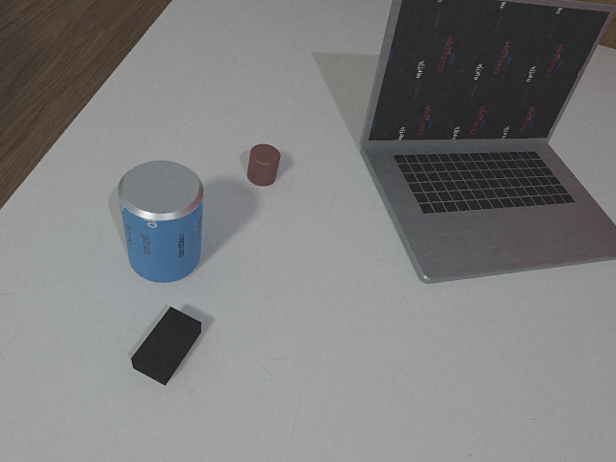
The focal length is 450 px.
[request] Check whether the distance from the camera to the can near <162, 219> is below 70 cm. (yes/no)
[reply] Yes.
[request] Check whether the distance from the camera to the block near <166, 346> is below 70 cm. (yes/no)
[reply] Yes.
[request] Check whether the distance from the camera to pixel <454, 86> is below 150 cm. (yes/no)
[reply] Yes.
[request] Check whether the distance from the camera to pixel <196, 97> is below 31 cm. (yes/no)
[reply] No.
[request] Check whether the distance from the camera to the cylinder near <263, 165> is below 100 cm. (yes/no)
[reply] Yes.
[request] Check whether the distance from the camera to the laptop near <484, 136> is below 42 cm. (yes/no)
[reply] No.
